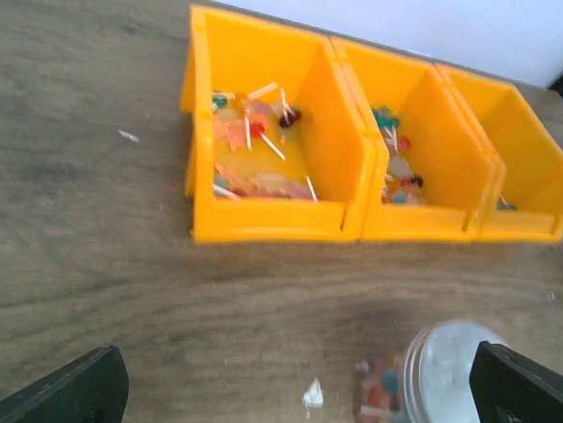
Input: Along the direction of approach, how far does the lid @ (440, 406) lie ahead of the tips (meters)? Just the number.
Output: 0.059
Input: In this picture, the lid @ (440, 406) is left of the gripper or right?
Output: right
